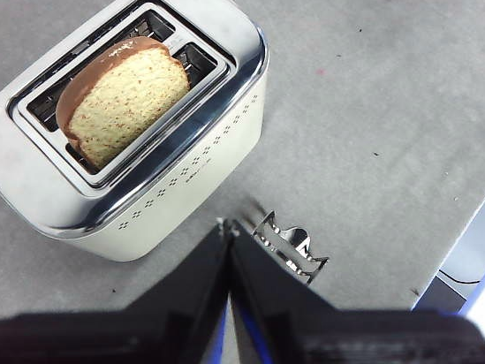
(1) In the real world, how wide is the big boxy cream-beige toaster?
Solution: 25.1 cm
